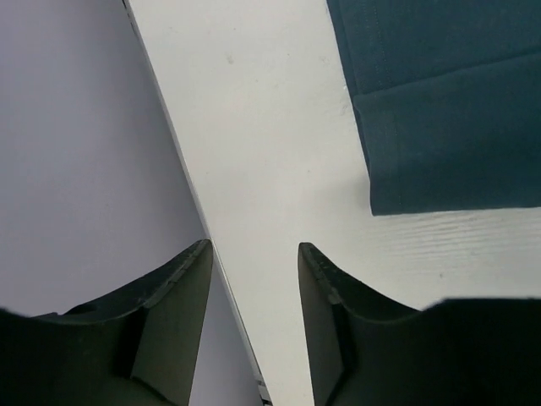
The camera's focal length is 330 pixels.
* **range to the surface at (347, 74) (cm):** 23
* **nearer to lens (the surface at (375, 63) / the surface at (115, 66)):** surface at (375, 63)
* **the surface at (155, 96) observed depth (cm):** 38
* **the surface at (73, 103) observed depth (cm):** 33
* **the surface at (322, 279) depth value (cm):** 10
